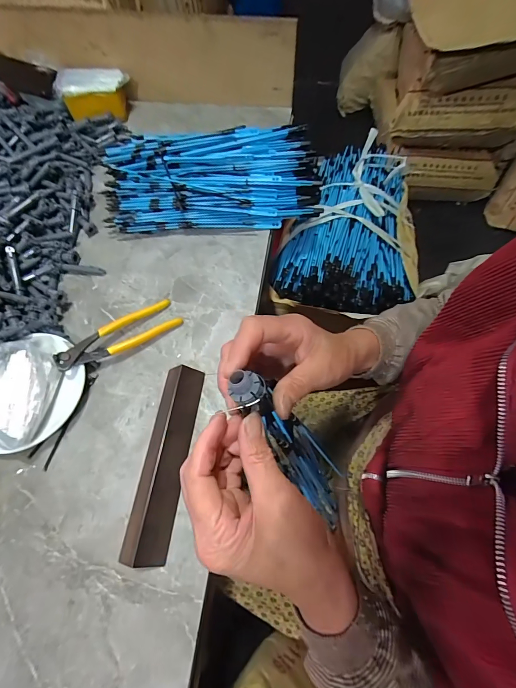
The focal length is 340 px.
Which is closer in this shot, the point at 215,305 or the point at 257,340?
the point at 257,340

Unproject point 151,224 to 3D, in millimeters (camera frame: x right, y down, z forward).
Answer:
(-175, -196, 550)

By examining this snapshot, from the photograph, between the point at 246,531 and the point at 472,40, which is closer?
the point at 246,531

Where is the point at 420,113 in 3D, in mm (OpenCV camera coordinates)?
(697, -992, 1446)

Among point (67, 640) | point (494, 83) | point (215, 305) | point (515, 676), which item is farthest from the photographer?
point (494, 83)

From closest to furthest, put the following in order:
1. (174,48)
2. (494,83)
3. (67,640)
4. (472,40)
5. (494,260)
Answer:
(494,260) < (67,640) < (174,48) < (472,40) < (494,83)

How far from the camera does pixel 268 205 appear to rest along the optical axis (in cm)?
54.6

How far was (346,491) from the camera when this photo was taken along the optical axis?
1.587 ft

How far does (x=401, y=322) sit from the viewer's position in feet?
1.200

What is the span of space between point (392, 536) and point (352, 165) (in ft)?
2.219

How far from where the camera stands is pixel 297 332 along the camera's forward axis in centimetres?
27.3

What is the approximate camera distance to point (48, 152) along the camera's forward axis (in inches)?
24.29

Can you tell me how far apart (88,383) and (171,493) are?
0.187 m

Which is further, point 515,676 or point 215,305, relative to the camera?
point 215,305

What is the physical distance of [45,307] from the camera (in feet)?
1.549

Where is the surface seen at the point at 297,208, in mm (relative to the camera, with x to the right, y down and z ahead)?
(65, -224, 556)

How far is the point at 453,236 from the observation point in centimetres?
187.4

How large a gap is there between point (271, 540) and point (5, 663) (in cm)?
34.4

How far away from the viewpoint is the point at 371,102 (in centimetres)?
228.5

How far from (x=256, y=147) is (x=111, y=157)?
0.780 feet

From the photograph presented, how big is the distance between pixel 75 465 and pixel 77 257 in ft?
1.049

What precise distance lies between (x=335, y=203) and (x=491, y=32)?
3.124 ft

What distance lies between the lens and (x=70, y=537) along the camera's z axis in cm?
36.8
